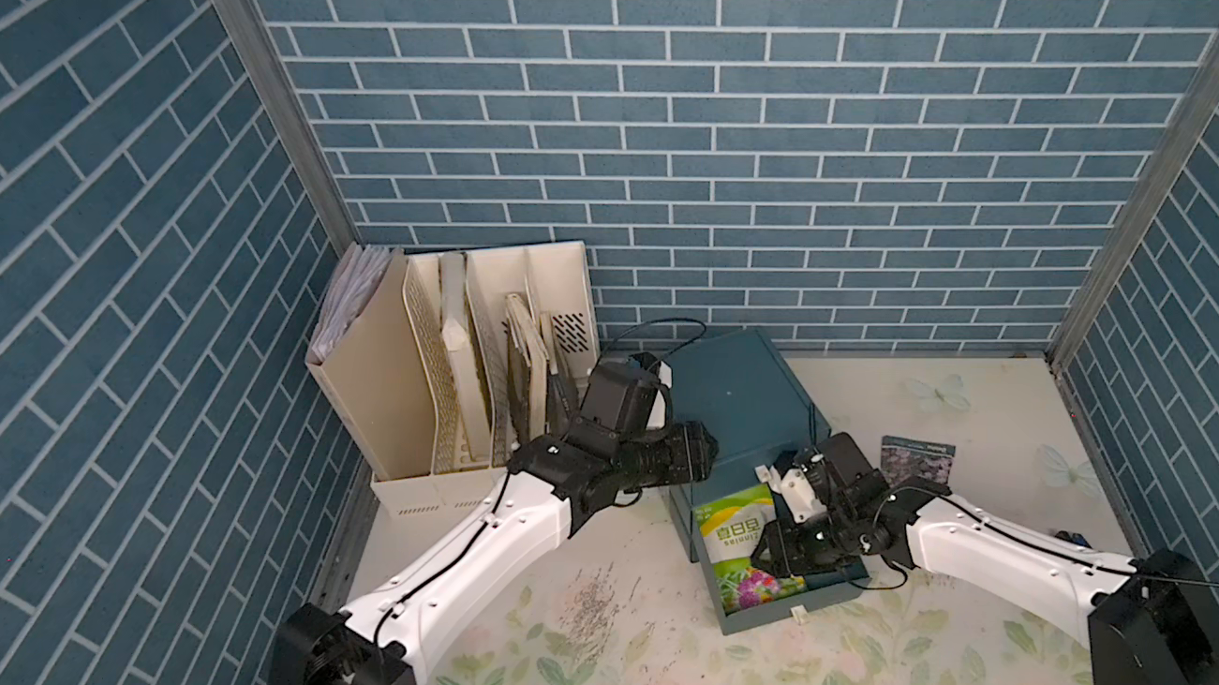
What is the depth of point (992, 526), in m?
0.581
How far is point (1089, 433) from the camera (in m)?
1.203
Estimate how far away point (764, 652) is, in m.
0.898
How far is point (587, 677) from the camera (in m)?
0.876
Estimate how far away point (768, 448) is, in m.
0.831
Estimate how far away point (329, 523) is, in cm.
105.2
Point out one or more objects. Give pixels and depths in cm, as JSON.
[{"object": "white file organizer rack", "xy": [513, 335], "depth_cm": 97.1}, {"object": "beige folder with papers", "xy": [367, 342], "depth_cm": 84.7}, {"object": "white book in rack", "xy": [457, 330], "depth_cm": 88.9}]
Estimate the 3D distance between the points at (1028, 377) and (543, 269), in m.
0.862
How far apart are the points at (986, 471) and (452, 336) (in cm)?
80.4
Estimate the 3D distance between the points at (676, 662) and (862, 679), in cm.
23.9
